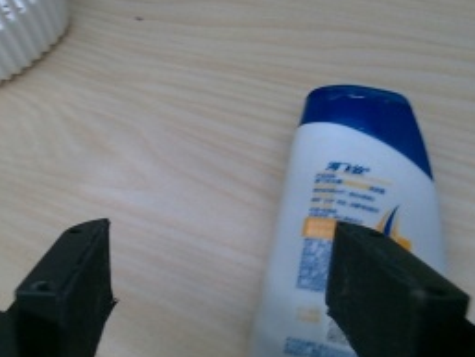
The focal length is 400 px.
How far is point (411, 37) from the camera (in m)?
0.210
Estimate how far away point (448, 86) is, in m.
0.193
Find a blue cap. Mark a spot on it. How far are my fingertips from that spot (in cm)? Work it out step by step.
Where the fingertips would meet: pixel (212, 241), depth ≈ 11.2 cm
Blue cap: pixel (370, 110), depth ≈ 15.1 cm
Ahead = object depth - fingertip depth = 15.1 - 11.2 = 3.9 cm
Right of the fingertips ≈ 6.3 cm
Down from the fingertips ≈ -4.7 cm
Distance = √(ahead² + right² + down²) = √(3.9² + 6.3² + (-4.7)²) = 8.8 cm
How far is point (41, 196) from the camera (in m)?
0.198
